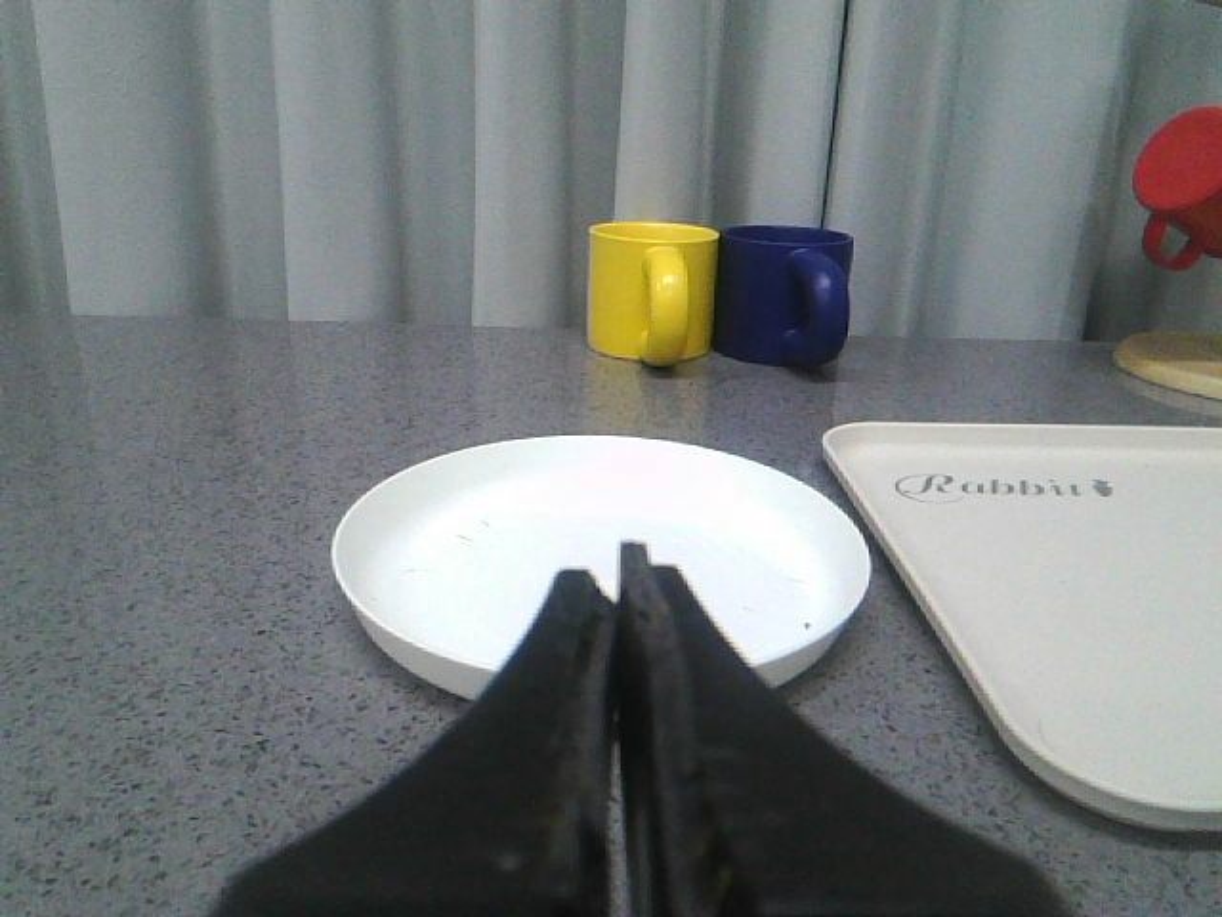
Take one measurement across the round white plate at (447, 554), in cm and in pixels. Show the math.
Real size ≈ 18.0 cm
Edge pixels: (337, 574), (865, 551)
Size in pixels = √((865 - 337)² + (574 - 551)²) = 529 px
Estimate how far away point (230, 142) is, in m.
0.704
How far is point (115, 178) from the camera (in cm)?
67.9
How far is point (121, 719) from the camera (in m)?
0.262
